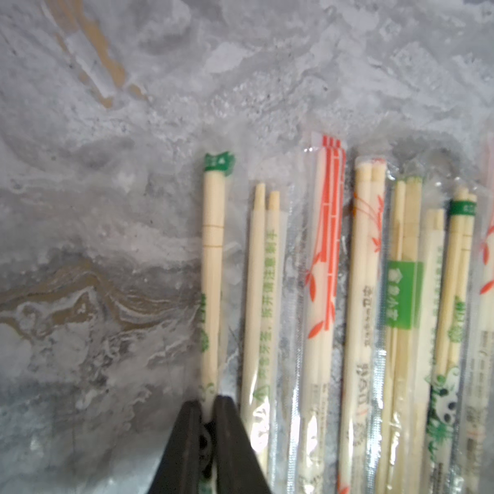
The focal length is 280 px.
(1) Exercise: find the lateral displacement from the fingertips to the panda located at 445,404.
Solution: 10.9 centimetres to the right
(2) Camera-to-panda located at 445,404 range?
Solution: 12.7 centimetres
